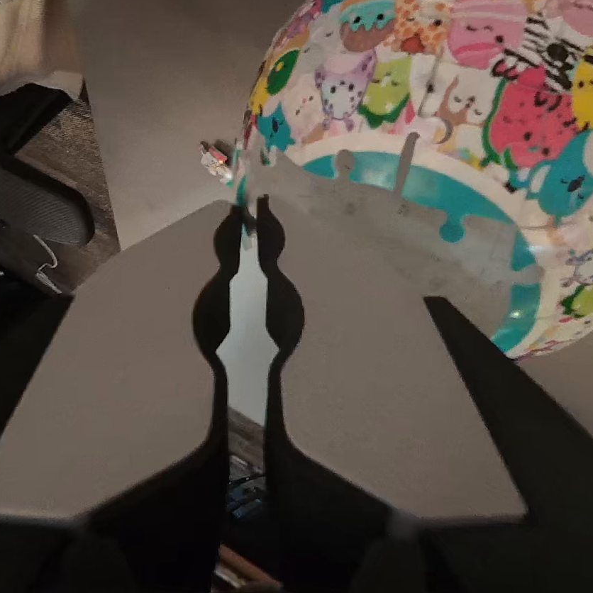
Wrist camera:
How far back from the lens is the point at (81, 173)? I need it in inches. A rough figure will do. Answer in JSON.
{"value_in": 74}
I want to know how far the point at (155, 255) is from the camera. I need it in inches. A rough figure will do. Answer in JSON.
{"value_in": 4}
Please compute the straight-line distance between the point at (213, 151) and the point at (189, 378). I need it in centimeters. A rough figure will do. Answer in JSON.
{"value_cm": 28}
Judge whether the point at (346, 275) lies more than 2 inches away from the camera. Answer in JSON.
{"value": true}
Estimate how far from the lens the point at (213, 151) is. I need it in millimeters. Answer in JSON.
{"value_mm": 341}
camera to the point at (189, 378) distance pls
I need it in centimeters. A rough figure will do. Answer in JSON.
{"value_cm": 8}
